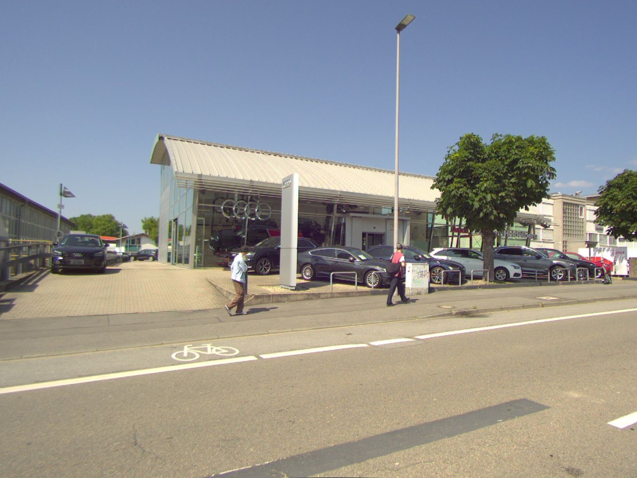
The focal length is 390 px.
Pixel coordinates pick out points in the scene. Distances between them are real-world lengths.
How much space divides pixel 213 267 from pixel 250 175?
4879mm

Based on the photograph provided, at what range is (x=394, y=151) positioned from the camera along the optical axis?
13415mm

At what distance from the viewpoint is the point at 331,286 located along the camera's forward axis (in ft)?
43.7

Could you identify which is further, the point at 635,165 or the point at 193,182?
the point at 635,165

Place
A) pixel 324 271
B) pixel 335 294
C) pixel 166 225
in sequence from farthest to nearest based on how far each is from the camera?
pixel 166 225
pixel 324 271
pixel 335 294

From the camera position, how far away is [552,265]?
19431 mm

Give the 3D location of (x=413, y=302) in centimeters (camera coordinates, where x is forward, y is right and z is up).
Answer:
(1126, 276, -178)

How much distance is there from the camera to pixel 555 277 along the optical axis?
63.5 feet

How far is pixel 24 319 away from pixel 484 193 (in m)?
14.5

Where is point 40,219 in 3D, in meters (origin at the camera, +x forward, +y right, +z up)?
(32.38, -22.15, 1.49)

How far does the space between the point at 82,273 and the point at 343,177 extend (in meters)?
14.7

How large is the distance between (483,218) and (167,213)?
74.9ft

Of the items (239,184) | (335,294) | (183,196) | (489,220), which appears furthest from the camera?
(183,196)

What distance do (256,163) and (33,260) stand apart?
440 inches

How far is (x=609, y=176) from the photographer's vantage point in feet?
79.5

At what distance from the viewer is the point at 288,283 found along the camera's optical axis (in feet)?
43.5

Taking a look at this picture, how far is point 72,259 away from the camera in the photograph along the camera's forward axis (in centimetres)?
1543

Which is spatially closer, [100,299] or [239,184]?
[100,299]

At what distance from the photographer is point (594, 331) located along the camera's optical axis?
23.4 feet

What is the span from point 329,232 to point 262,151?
846cm

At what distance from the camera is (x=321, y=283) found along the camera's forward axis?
47.1ft

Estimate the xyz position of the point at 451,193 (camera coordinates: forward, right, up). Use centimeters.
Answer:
(1612, 556, 180)

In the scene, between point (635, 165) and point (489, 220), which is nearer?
point (489, 220)
